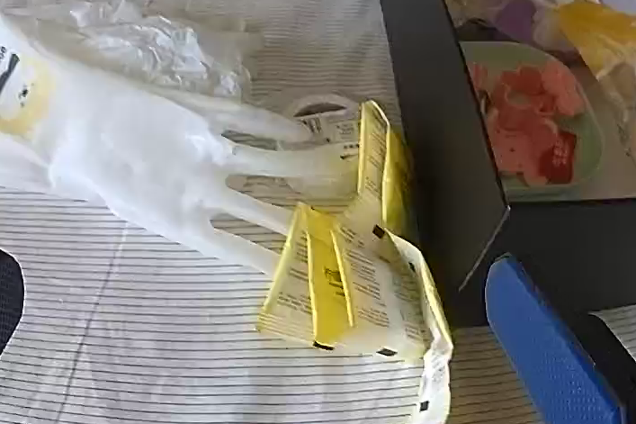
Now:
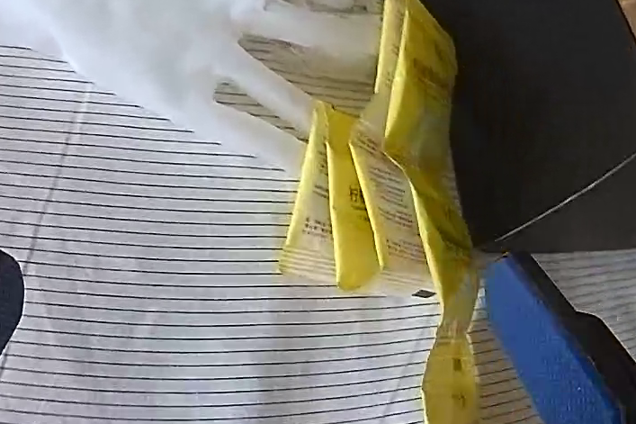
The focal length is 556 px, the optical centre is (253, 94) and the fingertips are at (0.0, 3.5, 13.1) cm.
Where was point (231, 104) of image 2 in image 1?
[223, 228]
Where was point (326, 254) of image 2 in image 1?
[304, 321]
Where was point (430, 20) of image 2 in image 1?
[401, 131]
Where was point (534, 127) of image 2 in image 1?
[452, 219]
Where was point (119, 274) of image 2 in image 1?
[142, 351]
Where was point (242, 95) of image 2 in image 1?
[232, 219]
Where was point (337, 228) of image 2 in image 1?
[315, 300]
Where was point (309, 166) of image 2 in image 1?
[286, 258]
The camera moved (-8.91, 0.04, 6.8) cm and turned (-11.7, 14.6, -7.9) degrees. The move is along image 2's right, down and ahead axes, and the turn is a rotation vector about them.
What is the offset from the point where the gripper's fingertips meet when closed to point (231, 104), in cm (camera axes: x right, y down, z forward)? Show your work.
Same point in image 1: (223, 228)
Lens distortion: small
With the camera's turn undone = (223, 228) rotated by (11.7, -14.6, 7.9) degrees = (67, 100)
Disparity in x = 67 - 231 = -164 px
Pixels from centre = 67 - 253 = -186 px
Depth = (focal length · move right - pixels from centre · move ahead) / disparity = (556 · (-8.91) - (-186) · 6.8) / (-164) = (-4953.96 - (-1264.8)) / (-164) = -3689.16 / (-164) = 22.5 cm
Right of the camera = (x - centre x) · depth / focal length = (231 - 253) · 22.5 / 556 = -0.9 cm
Down from the camera = (y - centre y) · depth / focal length = (104 - 94) · 22.5 / 556 = 0.4 cm
Offset = (right, down, depth) - fingertips = (-0.9, 0.4, 22.5) - (0.0, 3.5, 13.1) = (-0.9, -3.1, 9.4) cm
Between the fingers? no
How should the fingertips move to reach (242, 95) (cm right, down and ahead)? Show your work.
Same point in image 1: (232, 219)
Lens distortion: small
With the camera's turn undone = (232, 219) rotated by (11.7, -14.6, 7.9) degrees = (78, 92)
Disparity in x = 78 - 242 = -164 px
Pixels from centre = 78 - 253 = -175 px
Depth = (focal length · move right - pixels from centre · move ahead) / disparity = (556 · (-8.91) - (-175) · 6.8) / (-164) = (-4953.96 - (-1190)) / (-164) = -3763.96 / (-164) = 23.0 cm
Right of the camera = (x - centre x) · depth / focal length = (242 - 253) · 23.0 / 556 = -0.5 cm
Down from the camera = (y - centre y) · depth / focal length = (95 - 94) · 23.0 / 556 = 0.0 cm
Offset = (right, down, depth) - fingertips = (-0.5, 0.0, 23.0) - (0.0, 3.5, 13.1) = (-0.5, -3.5, 9.9) cm
Between the fingers? no
